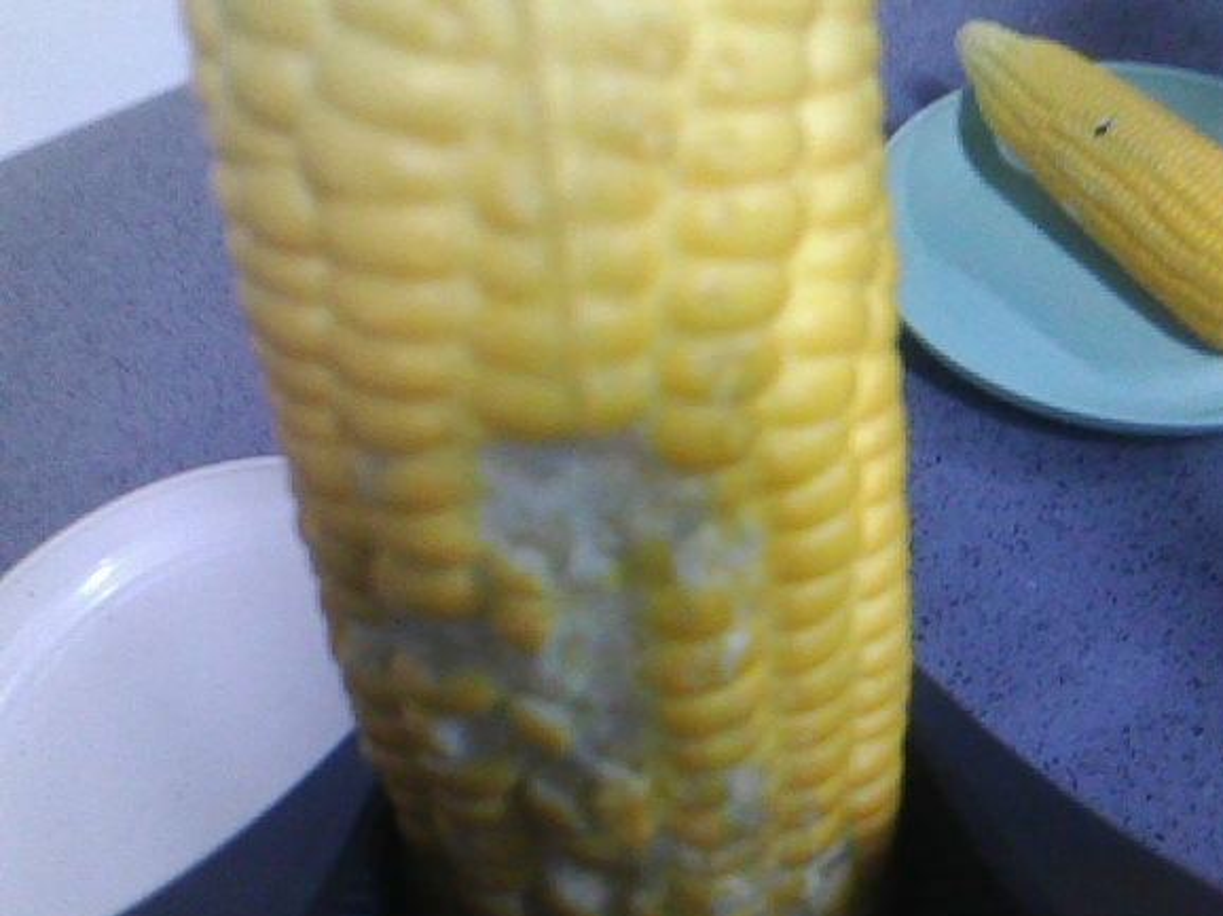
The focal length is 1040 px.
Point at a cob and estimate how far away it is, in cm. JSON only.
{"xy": [561, 252], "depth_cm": 6.5}
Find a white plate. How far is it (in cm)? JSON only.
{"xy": [172, 692], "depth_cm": 33.9}
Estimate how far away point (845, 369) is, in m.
0.073
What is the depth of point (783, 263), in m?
0.068
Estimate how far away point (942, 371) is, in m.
0.388
